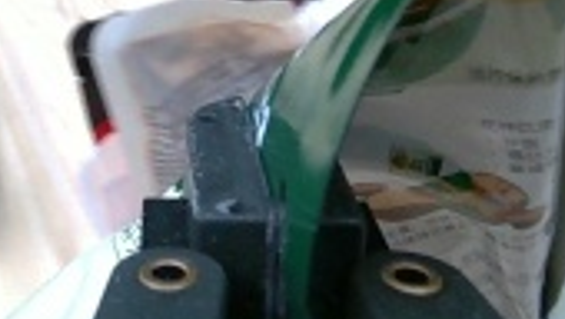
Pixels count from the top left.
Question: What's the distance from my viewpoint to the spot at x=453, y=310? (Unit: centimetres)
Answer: Maybe 6.9 cm.

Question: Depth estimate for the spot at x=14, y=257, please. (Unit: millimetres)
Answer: That's 353 mm.

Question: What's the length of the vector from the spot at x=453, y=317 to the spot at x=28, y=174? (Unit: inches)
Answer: Looks like 14.3 in.

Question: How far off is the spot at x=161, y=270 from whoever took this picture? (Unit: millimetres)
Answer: About 72 mm.

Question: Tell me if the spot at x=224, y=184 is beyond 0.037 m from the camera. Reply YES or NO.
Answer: YES

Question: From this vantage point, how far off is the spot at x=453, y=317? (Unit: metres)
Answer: Estimated at 0.068 m.

